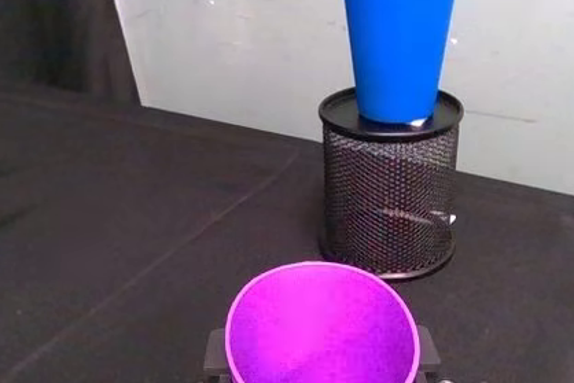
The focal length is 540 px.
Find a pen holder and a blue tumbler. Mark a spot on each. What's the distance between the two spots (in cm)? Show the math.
Pen holder: at (389, 195), depth ≈ 30.5 cm
Blue tumbler: at (400, 37), depth ≈ 27.6 cm
Gap in the image plane ≈ 8.2 cm
Depth gap = 30.5 - 27.6 = 2.9 cm
Distance = sqrt(gap in the image plane^2 + depth gap^2) = sqrt(8.2^2 + 2.9^2) = 8.7 cm
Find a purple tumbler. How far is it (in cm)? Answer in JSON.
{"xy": [320, 372], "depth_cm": 17.5}
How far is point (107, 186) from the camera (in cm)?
46.9
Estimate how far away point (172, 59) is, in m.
1.006
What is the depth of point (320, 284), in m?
0.164
